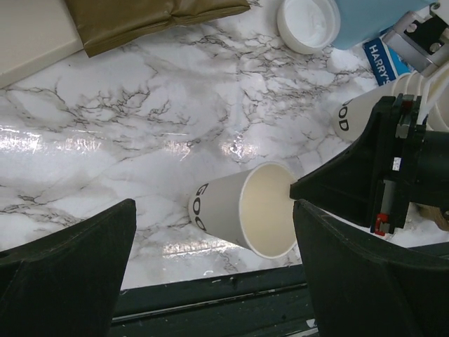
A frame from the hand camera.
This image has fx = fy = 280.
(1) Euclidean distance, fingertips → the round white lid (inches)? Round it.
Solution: 15 in
